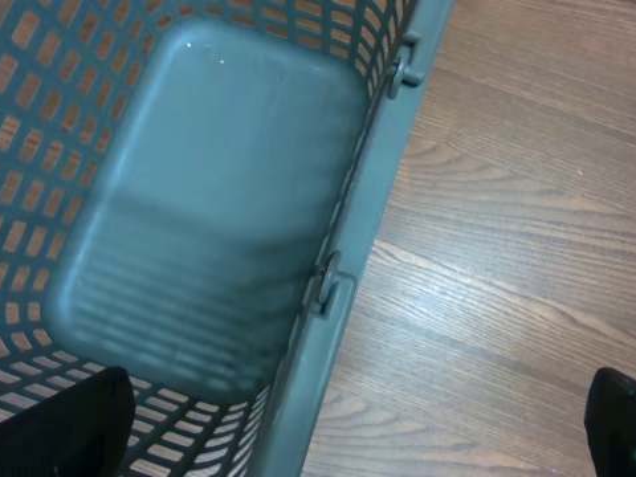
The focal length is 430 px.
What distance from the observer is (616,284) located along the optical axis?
0.431 metres

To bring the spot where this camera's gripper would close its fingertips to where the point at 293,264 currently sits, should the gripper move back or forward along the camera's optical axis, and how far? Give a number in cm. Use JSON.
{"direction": "forward", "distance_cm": 33.1}

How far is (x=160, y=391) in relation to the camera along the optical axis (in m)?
0.407

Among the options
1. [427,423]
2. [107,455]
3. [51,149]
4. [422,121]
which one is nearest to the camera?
[107,455]

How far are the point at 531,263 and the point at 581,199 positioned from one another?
0.301ft

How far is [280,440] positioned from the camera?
0.520ft

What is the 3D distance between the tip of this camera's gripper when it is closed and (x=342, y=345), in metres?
0.349

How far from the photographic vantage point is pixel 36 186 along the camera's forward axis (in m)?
0.374

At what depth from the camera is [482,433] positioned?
416 millimetres

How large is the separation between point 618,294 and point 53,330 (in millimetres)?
566

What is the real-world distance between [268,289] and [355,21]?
255 mm

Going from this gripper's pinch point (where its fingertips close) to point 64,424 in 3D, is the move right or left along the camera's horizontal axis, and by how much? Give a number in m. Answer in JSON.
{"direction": "left", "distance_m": 0.049}

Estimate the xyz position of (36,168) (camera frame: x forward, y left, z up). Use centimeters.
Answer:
(36.9, 22.8, 5.7)

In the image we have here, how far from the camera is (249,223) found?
43.3cm

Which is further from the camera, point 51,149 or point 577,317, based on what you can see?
point 577,317

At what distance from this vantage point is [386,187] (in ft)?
0.580

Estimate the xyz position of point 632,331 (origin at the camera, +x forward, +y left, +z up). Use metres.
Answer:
(0.423, -0.332, -0.099)

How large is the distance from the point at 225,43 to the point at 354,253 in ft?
1.219

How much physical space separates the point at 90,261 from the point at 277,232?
183 mm

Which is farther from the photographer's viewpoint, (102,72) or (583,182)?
(583,182)

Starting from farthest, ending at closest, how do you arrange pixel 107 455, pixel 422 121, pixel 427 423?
pixel 422 121, pixel 427 423, pixel 107 455

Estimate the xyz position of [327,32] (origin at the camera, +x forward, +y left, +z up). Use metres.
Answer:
(0.402, -0.010, 0.193)

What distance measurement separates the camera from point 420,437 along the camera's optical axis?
1.374ft

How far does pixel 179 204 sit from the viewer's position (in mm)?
439

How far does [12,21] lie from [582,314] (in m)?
0.550

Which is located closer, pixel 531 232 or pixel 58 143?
pixel 58 143

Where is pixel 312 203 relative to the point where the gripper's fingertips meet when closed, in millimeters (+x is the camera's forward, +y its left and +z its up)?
(338, 12, 69)
